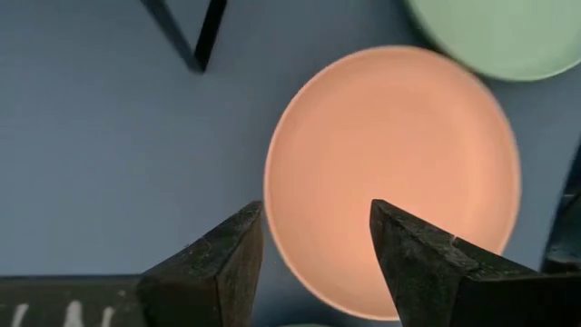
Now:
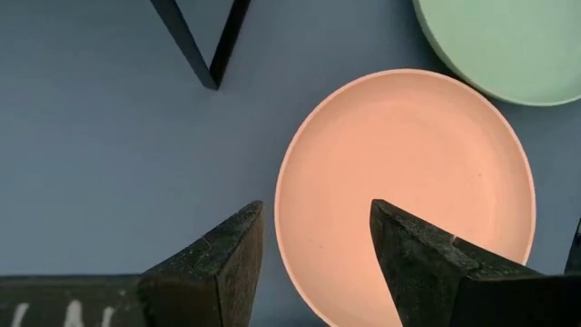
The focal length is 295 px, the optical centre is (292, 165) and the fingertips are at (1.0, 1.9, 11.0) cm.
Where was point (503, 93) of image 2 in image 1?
[492, 67]
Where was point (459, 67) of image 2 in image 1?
[446, 42]
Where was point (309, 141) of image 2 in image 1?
[294, 126]
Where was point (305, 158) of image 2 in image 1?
[291, 144]
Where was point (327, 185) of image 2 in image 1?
[316, 174]
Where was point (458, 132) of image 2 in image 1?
[447, 110]
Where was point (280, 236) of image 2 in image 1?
[274, 226]
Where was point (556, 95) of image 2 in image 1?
[546, 67]
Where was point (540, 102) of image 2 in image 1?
[529, 75]
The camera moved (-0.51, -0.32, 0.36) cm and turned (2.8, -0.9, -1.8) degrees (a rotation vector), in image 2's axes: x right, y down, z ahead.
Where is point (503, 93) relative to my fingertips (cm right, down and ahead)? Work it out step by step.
Same point in image 1: (492, 67)
Lens distortion: small
Corrected for the turn = (492, 67) rotated by (-2.8, 0.9, 1.8) degrees = (499, 88)
Parallax in y = 88 - 93 = -5 px, too small to triangulate
Estimated depth ≈ 23.3 cm
Right of the camera ≈ 16.9 cm
Down from the camera ≈ -5.8 cm
From the fingertips = (right, down, depth) - fingertips = (16.9, -5.8, 23.3) - (1.0, 1.9, 11.0) = (15.9, -7.7, 12.3) cm
Between the fingers? no
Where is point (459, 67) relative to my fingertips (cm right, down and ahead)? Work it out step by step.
Same point in image 1: (446, 42)
Lens distortion: small
Corrected for the turn = (446, 42) rotated by (-2.8, 0.9, 1.8) degrees = (453, 63)
Parallax in x = 453 - 459 = -6 px, too small to triangulate
Estimated depth ≈ 21.9 cm
Right of the camera ≈ 12.6 cm
Down from the camera ≈ -7.4 cm
From the fingertips = (right, down, depth) - fingertips = (12.6, -7.4, 21.9) - (1.0, 1.9, 11.0) = (11.6, -9.3, 10.9) cm
Between the fingers? no
